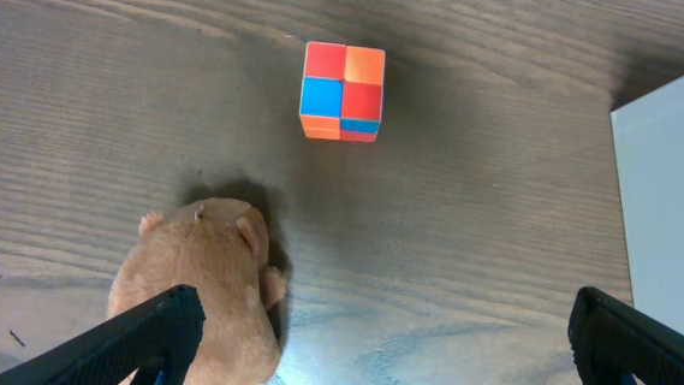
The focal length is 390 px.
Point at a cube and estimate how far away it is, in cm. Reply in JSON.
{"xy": [344, 71], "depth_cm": 24.2}
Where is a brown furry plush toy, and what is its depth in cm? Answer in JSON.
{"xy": [202, 247], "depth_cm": 19.1}
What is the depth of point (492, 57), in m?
0.31
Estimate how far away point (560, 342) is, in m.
0.28
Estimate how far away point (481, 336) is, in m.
0.27
